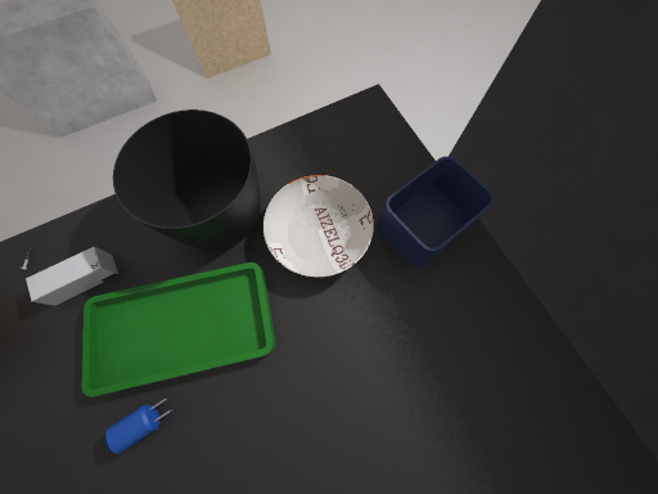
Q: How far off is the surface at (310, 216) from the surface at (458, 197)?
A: approximately 0.19 m
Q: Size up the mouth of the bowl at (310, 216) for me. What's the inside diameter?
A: approximately 0.13 m
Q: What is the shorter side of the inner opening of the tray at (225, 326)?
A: approximately 0.09 m
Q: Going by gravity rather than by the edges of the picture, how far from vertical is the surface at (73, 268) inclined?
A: approximately 90°
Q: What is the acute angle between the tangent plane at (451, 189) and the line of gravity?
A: approximately 1°
